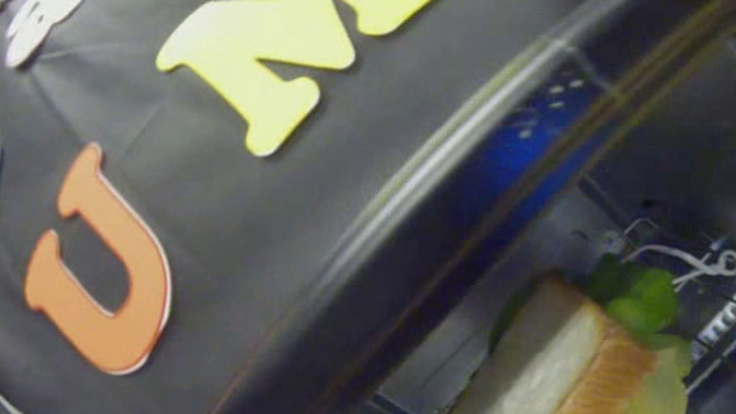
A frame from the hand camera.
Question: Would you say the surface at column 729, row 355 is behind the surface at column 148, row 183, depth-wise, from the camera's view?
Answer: No.

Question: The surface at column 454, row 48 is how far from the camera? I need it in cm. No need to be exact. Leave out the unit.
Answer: 51

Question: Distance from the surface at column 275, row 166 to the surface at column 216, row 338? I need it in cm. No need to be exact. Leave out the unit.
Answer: 25

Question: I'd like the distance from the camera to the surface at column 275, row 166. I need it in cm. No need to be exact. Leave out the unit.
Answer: 55

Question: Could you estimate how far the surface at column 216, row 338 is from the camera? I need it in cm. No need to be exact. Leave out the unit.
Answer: 55

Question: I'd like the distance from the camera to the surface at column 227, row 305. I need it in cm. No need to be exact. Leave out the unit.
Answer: 55

